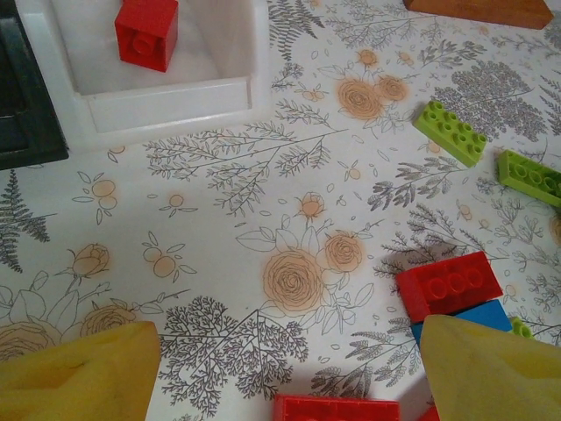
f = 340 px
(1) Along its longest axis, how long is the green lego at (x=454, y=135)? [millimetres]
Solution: The estimate for the length of the green lego at (x=454, y=135) is 62 mm.
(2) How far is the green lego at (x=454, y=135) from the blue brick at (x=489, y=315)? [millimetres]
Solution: As the crow flies, the green lego at (x=454, y=135) to the blue brick at (x=489, y=315) is 158 mm.
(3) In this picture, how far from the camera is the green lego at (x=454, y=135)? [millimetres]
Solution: Relative to the camera, the green lego at (x=454, y=135) sits at a depth of 295 mm.
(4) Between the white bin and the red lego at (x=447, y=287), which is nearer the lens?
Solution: For the red lego at (x=447, y=287) versus the white bin, closer to the camera is the white bin.
